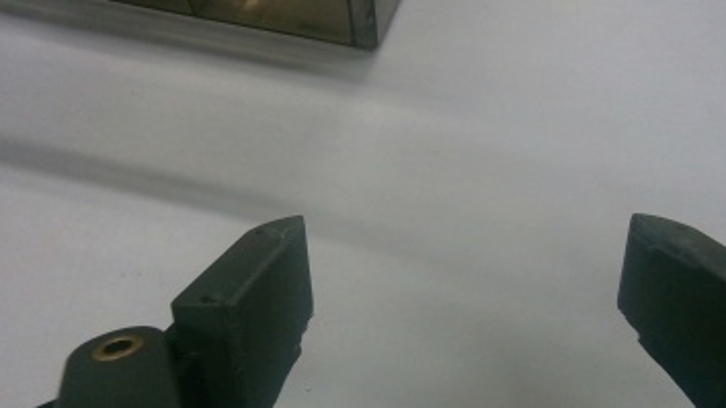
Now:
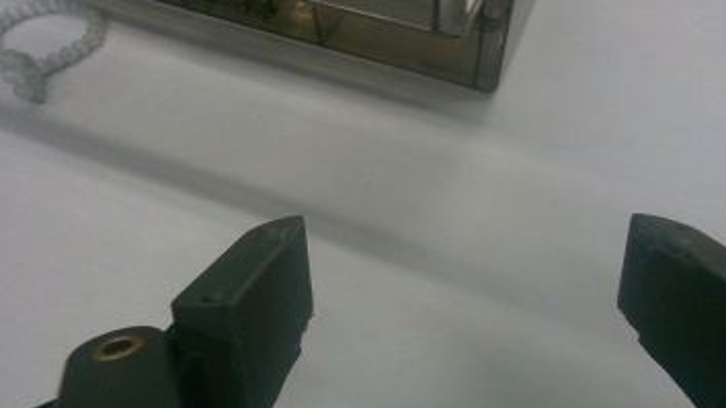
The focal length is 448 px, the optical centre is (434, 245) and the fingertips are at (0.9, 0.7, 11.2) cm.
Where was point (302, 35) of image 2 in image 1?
[175, 8]
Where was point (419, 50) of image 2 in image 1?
[298, 13]
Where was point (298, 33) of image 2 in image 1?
[170, 6]
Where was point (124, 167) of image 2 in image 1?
out of view
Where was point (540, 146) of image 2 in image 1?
[424, 98]
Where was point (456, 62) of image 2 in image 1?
[331, 21]
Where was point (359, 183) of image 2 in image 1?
[241, 152]
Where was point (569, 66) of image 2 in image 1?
[453, 18]
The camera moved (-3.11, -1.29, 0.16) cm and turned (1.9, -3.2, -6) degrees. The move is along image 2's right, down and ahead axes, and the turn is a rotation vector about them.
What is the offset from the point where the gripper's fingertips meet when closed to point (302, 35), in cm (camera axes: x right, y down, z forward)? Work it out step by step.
In image 1: (175, 8)
Lens distortion: small
With the camera's turn undone = (175, 8) rotated by (-1.9, 3.2, 6) degrees = (235, 10)
Parallax in x = 235 − 302 = -67 px
Pixels from centre = 235 − 434 = -199 px
Depth = (focal length × move right − pixels from centre × move ahead) / parallax = (448 × (-3.11) − (-199) × 0.16) / (-67) = (-1393.28 − (-31.84)) / (-67) = -1361.44 / (-67) = 20.3 cm
Right of the camera = (x − centre x) × depth / focal length = (302 − 434) × 20.3 / 448 = -6.0 cm
Down from the camera = (y − centre y) × depth / focal length = (35 − 245) × 20.3 / 448 = -9.5 cm
From the fingertips = (right, down, depth) − fingertips = (-6.0, -9.5, 20.3) − (0.9, 0.7, 11.2) = (-6.9, -10.2, 9.1) cm
Between the fingers? no
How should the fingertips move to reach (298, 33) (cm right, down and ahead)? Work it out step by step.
In image 1: (170, 6)
Lens distortion: small
With the camera's turn undone = (170, 6) rotated by (-1.9, 3.2, 6) degrees = (231, 8)
Parallax in x = 231 − 298 = -67 px
Pixels from centre = 231 − 434 = -203 px
Depth = (focal length × move right − pixels from centre × move ahead) / parallax = (448 × (-3.11) − (-203) × 0.16) / (-67) = (-1393.28 − (-32.48)) / (-67) = -1360.8 / (-67) = 20.3 cm
Right of the camera = (x − centre x) × depth / focal length = (298 − 434) × 20.3 / 448 = -6.2 cm
Down from the camera = (y − centre y) × depth / focal length = (33 − 245) × 20.3 / 448 = -9.6 cm
From the fingertips = (right, down, depth) − fingertips = (-6.2, -9.6, 20.3) − (0.9, 0.7, 11.2) = (-7.1, -10.3, 9.1) cm
Between the fingers? no
